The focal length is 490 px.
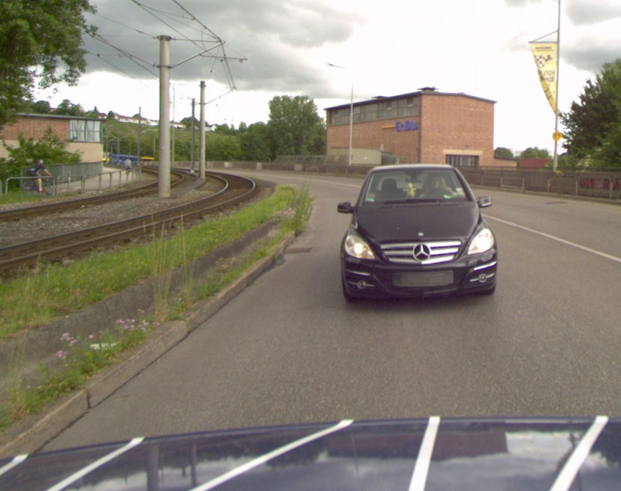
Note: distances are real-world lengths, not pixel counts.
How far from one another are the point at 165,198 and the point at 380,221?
17.5 metres

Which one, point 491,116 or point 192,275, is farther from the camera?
point 491,116

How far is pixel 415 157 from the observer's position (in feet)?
170

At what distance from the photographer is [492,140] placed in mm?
54002

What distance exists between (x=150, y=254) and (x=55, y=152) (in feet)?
104

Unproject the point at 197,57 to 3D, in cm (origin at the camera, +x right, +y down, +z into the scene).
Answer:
(-437, -773, 2127)

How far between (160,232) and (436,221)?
8.57 meters

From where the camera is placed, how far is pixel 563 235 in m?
10.1

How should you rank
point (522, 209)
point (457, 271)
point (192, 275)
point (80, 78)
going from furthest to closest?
point (80, 78)
point (522, 209)
point (192, 275)
point (457, 271)

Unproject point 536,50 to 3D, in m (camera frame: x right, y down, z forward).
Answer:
(10.56, -9.00, 20.44)

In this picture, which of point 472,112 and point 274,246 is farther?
point 472,112

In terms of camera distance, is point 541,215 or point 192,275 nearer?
point 192,275

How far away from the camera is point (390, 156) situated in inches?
2024

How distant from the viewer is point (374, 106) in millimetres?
58652

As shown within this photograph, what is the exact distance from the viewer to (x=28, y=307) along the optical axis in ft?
16.7

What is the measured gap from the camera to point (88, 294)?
20.3 ft

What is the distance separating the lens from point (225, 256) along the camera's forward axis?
813 cm

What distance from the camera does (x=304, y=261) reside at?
31.2 feet

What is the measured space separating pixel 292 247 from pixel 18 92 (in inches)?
696

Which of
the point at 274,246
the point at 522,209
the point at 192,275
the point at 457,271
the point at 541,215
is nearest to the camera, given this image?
the point at 457,271

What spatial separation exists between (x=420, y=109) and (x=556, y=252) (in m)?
44.7

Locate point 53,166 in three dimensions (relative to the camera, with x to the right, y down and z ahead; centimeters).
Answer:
(-1359, -470, 3178)

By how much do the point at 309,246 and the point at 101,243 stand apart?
476 centimetres
